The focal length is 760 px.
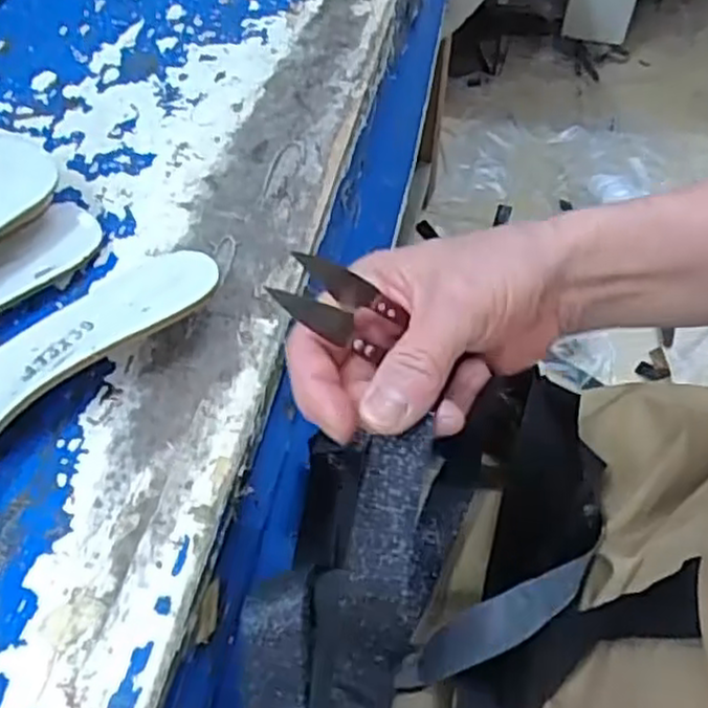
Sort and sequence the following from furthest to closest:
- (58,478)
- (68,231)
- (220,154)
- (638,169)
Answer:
(638,169) → (220,154) → (68,231) → (58,478)

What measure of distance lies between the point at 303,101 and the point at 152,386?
20.4cm

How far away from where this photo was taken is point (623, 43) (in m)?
1.429

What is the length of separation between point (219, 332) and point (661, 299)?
0.199 meters

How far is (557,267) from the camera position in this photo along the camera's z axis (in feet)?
0.958

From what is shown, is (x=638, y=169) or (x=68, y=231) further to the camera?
(x=638, y=169)

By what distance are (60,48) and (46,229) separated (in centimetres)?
16.6

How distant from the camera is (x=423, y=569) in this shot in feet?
1.323

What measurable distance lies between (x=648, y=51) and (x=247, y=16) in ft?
4.003

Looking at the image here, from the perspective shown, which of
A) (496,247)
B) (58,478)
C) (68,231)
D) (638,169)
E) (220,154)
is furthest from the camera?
(638,169)

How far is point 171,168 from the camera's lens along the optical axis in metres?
0.421

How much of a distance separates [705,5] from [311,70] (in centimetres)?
138.8

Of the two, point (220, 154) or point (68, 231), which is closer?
point (68, 231)

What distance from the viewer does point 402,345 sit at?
0.880 feet

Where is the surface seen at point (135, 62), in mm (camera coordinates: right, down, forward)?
(-140, -187, 467)

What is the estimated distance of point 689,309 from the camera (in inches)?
12.90

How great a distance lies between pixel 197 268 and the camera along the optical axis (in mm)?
355

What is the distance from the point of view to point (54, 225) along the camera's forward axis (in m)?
0.390

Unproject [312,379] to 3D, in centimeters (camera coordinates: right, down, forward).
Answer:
(-1.5, 0.9, 27.0)

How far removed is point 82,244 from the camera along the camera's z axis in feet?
1.244

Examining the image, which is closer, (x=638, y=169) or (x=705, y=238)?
(x=705, y=238)

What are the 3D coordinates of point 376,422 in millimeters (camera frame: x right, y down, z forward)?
(7, 23, 258)

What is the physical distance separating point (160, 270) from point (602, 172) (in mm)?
1080
